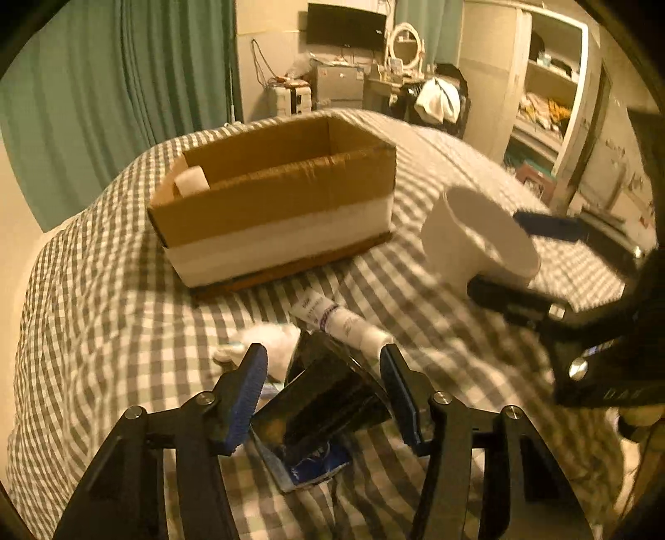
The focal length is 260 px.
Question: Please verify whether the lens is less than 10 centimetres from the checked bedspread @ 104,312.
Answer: No.

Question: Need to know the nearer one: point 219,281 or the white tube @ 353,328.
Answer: white tube @ 353,328

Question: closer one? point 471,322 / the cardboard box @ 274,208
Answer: point 471,322

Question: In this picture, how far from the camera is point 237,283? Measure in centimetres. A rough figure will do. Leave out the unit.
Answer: 23

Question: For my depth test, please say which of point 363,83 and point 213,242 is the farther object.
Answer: point 363,83

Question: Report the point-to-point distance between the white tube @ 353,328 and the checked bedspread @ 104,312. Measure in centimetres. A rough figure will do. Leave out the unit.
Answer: 22

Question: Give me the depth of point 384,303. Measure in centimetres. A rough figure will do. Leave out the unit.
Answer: 20

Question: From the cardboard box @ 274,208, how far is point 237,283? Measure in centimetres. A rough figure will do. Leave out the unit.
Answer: 9

